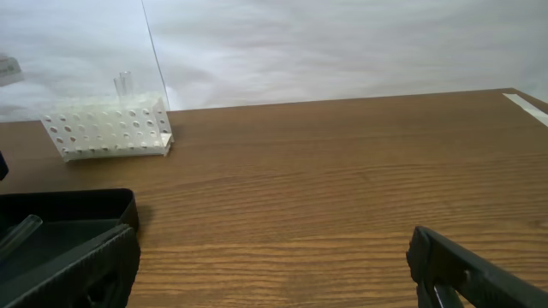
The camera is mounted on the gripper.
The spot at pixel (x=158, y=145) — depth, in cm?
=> Somewhere near 46 centimeters.
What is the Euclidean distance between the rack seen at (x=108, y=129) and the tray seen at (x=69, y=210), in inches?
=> Approximately 6 inches.
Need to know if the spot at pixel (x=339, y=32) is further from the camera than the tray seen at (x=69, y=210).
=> yes
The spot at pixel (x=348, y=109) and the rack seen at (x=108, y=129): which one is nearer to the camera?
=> The rack seen at (x=108, y=129) is closer to the camera.
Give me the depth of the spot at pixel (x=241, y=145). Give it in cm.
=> The spot at pixel (x=241, y=145) sits about 49 centimeters away.
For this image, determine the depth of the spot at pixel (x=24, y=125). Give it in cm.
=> Roughly 61 centimeters from the viewpoint.
